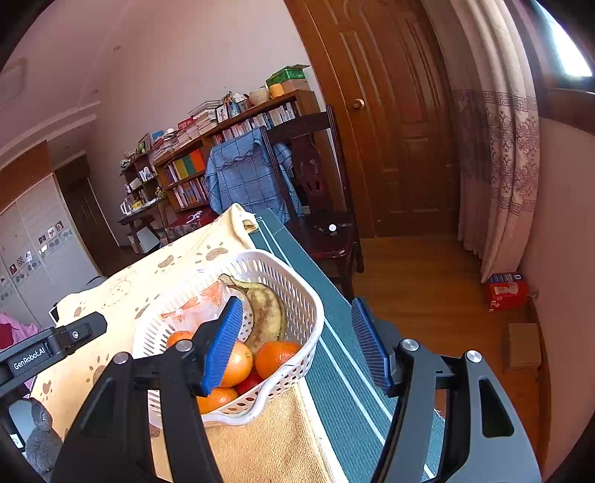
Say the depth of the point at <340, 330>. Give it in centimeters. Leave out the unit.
21.4
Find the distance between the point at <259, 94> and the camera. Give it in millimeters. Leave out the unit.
1142
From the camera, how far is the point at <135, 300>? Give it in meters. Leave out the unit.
0.351
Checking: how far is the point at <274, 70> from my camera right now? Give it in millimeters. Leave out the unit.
1192
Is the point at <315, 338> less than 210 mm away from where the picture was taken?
Yep
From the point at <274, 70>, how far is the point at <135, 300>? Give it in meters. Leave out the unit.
1.520
